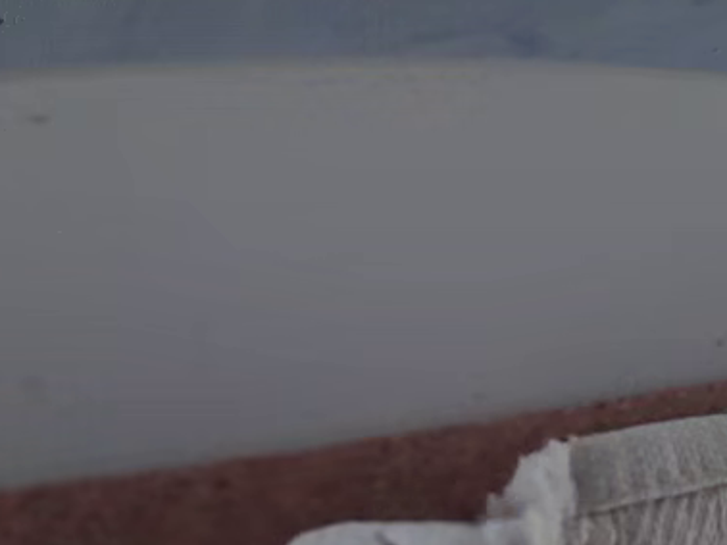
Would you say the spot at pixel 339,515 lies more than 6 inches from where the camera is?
No
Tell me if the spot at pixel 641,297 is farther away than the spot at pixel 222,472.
Yes
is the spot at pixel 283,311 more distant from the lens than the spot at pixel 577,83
No
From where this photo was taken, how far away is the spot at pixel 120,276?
Around 4.4 inches
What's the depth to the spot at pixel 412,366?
Around 4.8 inches
